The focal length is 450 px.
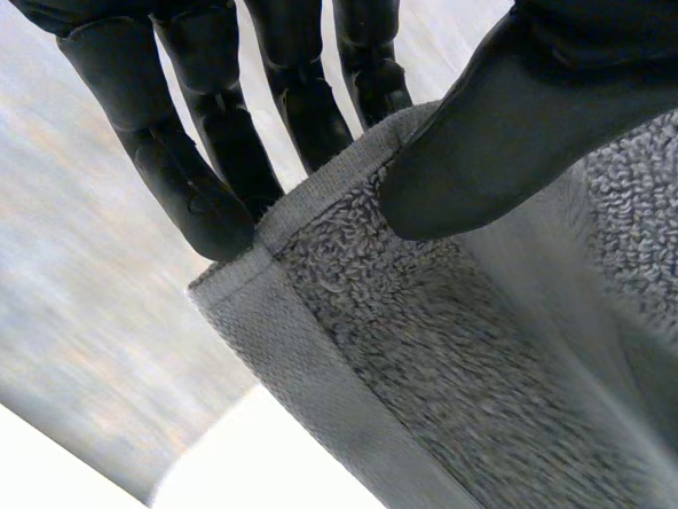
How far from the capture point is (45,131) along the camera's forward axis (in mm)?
543

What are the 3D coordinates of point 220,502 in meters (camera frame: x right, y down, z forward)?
(-0.141, 0.295, 0.530)

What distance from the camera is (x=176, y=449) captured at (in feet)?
2.13

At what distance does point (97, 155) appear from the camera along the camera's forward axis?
564 millimetres

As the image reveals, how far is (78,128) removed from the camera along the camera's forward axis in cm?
55.4

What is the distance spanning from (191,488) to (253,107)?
1.709 feet

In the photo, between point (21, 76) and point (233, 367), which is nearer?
point (21, 76)

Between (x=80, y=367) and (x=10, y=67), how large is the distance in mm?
373

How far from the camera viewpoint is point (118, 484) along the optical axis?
2.048ft

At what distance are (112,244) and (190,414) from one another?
10.41 inches

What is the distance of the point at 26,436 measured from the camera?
55.0 centimetres

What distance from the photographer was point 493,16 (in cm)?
71.6

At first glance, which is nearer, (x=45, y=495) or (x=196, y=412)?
(x=45, y=495)

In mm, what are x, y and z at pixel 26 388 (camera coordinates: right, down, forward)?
(-399, 171, 574)

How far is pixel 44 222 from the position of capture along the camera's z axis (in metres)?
0.56

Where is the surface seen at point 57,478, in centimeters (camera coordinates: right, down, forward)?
(-33.8, 26.9, 53.8)

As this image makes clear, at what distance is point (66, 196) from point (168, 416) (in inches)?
12.88

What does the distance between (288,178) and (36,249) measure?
331mm

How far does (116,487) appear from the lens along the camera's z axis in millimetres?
607

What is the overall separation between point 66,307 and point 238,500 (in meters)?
0.32
